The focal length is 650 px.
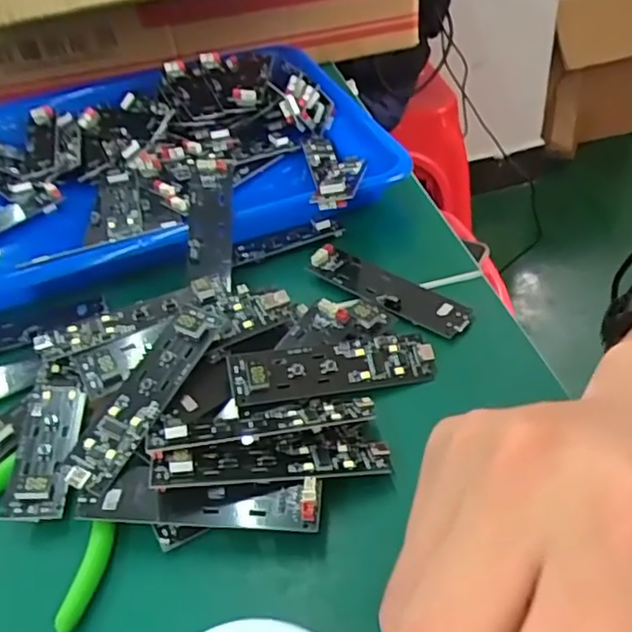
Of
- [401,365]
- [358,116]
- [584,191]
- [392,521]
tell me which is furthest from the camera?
[584,191]

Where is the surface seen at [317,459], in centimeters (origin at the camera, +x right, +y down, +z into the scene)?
(0.0, 5.7, 25.8)

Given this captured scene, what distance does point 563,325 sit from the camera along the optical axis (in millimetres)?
1364

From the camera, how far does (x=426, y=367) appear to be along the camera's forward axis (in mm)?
301

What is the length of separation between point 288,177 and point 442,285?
173 mm

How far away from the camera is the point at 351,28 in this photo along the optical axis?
559mm

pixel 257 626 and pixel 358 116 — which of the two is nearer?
pixel 257 626

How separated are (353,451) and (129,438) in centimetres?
9.1

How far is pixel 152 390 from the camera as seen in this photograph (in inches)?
10.82

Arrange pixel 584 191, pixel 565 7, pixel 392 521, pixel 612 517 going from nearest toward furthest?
pixel 612 517 → pixel 392 521 → pixel 565 7 → pixel 584 191

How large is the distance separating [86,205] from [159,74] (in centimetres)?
13.3

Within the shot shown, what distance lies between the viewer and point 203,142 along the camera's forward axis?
0.46 m

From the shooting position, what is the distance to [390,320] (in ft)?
1.04

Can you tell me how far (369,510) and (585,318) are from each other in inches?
48.45

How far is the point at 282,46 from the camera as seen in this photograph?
0.54m

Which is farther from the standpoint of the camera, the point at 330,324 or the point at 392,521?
the point at 330,324

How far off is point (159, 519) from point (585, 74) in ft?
6.16

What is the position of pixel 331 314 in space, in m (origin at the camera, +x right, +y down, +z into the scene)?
(0.007, -0.001, 0.310)

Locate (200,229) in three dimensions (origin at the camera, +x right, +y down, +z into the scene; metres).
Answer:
(-0.063, -0.047, 0.355)

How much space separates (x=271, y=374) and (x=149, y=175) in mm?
224

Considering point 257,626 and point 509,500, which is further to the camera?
point 257,626

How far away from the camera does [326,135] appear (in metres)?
0.47

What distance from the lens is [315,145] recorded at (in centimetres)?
45.4
